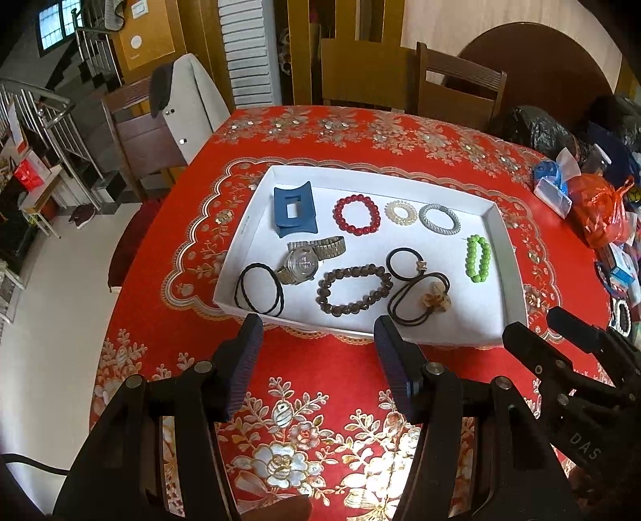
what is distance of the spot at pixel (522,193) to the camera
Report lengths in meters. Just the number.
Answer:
0.360
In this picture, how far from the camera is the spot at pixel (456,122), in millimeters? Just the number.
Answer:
737
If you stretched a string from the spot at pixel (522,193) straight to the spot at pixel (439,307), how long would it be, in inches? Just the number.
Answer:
14.3
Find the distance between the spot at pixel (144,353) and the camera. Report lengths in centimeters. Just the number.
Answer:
21.8
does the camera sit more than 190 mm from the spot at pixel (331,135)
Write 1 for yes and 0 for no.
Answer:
1
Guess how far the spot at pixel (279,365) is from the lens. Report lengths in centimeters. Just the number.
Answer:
22.0
